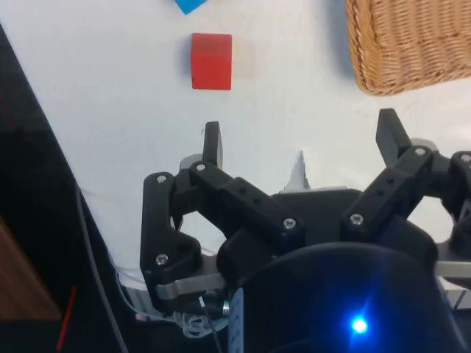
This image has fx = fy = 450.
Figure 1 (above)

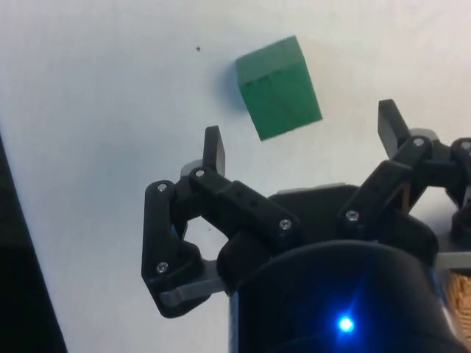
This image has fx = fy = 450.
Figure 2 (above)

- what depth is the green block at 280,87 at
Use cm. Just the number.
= 30.1
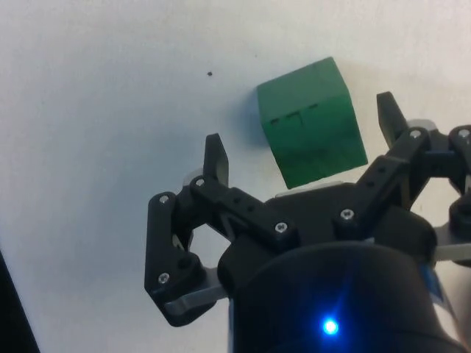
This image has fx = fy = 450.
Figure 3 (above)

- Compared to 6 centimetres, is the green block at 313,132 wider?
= nope
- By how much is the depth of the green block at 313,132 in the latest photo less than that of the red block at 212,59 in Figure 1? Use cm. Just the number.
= 29.7
